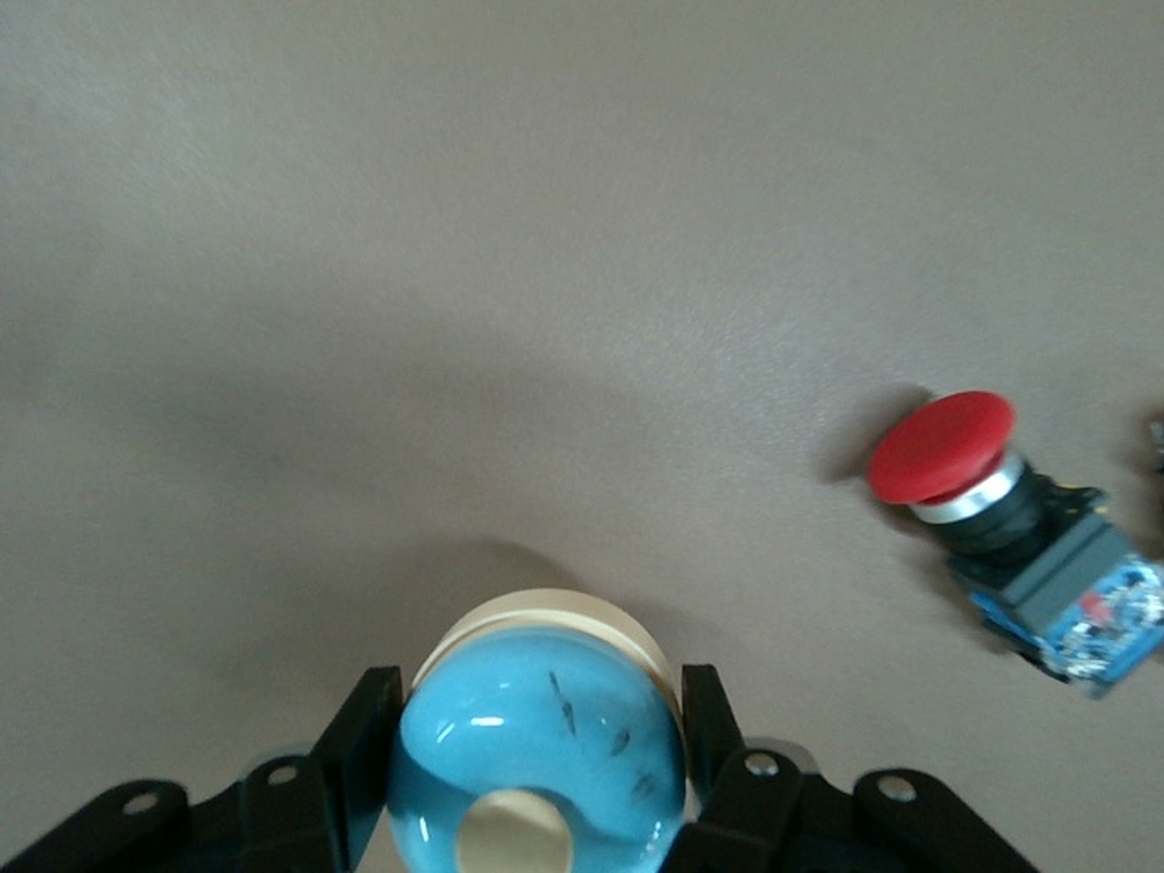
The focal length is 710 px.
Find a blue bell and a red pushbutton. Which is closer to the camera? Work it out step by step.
Blue bell: at (542, 750), depth: about 11.9 cm
Red pushbutton: at (1004, 511), depth: about 16.8 cm
Compare the depths: 11.9 < 16.8
Answer: blue bell
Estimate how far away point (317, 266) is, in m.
0.187
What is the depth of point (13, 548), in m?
0.191
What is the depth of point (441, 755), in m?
0.122
